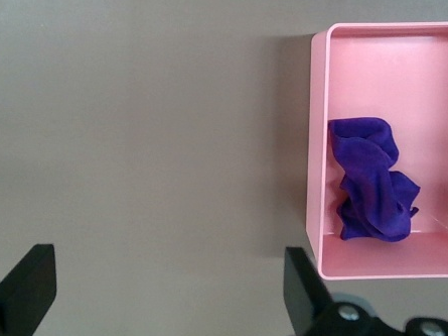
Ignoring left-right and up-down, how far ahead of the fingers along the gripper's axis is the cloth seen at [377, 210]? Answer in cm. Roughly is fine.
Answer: 34
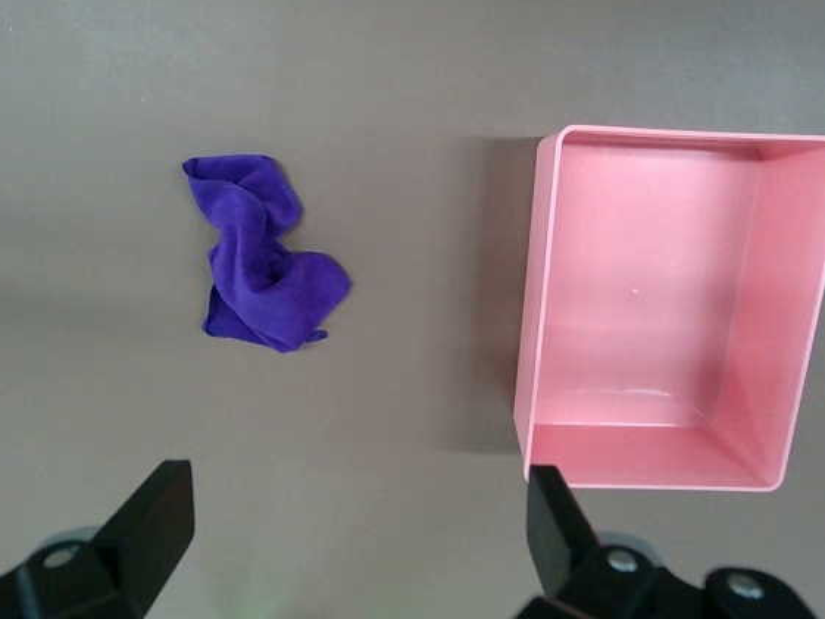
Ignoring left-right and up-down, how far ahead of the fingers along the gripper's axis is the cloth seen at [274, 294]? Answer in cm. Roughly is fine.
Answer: 35
